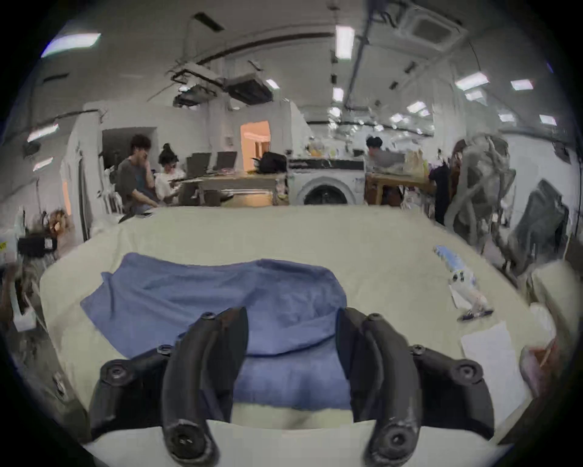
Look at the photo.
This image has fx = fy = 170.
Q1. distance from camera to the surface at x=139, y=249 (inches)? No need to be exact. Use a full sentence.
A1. Along the camera's viewing axis, the surface at x=139, y=249 is 18 in out.

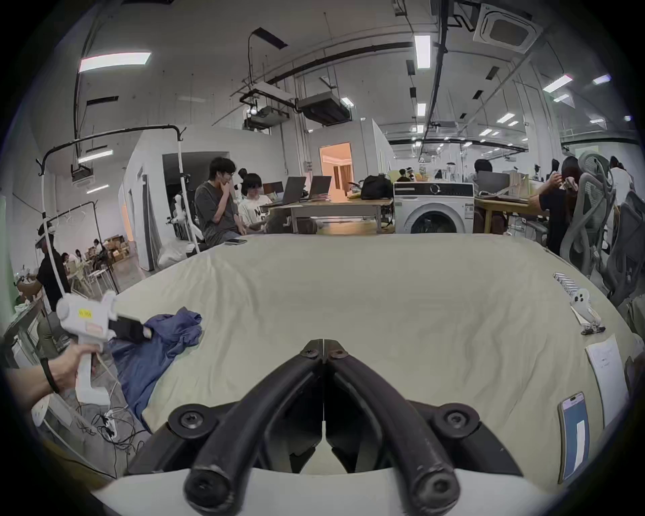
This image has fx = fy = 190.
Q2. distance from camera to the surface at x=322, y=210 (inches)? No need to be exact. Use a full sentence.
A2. Along the camera's viewing axis, the surface at x=322, y=210 is 52 in out.

